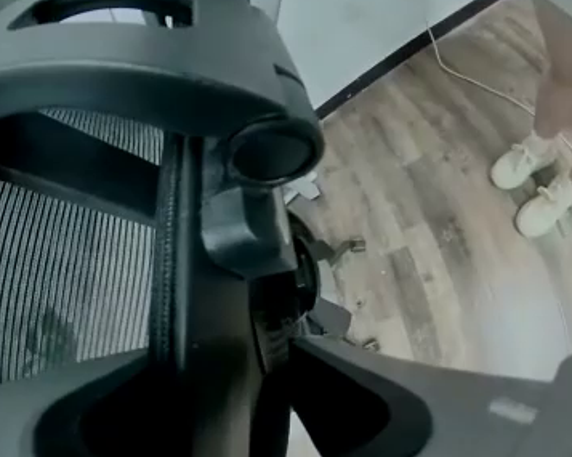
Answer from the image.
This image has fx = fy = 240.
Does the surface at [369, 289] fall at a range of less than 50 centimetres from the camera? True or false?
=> False
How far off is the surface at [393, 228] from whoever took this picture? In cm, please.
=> Roughly 89.2 centimetres
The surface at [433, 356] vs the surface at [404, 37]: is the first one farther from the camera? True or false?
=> False
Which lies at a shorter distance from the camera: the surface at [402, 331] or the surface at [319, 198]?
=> The surface at [402, 331]
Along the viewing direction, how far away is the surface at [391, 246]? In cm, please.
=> Roughly 88.5 centimetres
